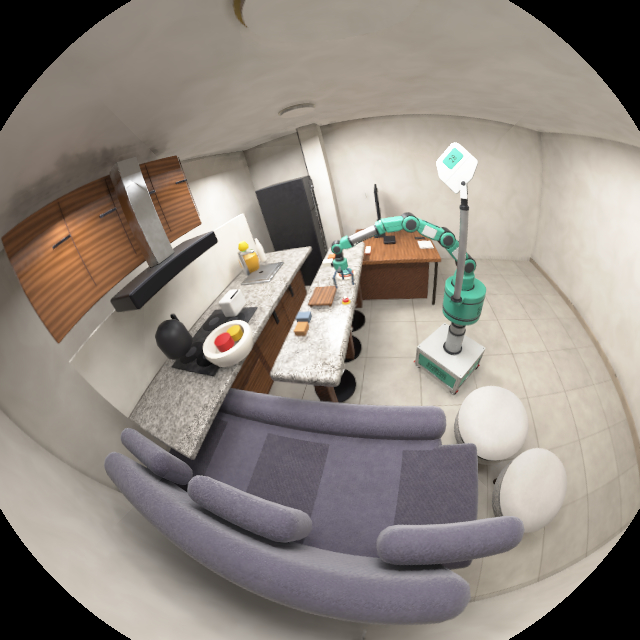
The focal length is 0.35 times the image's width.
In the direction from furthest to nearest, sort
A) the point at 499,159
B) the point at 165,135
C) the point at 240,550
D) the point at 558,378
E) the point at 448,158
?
the point at 499,159, the point at 558,378, the point at 165,135, the point at 448,158, the point at 240,550

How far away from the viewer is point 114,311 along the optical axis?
123.1 centimetres

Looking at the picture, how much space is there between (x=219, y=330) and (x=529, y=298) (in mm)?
4173

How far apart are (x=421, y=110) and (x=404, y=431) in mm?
3885

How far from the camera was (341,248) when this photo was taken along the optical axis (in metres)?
1.42

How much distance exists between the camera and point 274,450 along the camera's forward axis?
124.1cm

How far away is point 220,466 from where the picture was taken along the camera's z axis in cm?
118.4

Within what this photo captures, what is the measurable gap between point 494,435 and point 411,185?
3.69 metres

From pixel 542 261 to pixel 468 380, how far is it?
340.5 cm

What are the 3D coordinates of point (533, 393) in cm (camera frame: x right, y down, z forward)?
(218.9, 75.4, 145.8)

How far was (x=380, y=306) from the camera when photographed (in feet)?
10.15

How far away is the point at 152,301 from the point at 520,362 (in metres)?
3.81

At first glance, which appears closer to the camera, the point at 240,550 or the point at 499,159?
the point at 240,550

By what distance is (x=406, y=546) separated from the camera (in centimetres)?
41.1

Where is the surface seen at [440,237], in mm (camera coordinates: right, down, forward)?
(779, -533, 1235)

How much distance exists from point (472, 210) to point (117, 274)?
4.83 meters

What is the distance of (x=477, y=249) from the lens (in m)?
3.44

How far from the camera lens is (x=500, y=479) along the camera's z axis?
2.915ft

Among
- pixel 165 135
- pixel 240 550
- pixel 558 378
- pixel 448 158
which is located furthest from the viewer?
pixel 558 378

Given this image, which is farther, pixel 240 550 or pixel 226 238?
pixel 226 238

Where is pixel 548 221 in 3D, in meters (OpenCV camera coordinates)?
(4.148, -1.788, 2.233)

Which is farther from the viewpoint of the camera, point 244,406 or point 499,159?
point 499,159

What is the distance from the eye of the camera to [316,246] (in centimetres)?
342.5
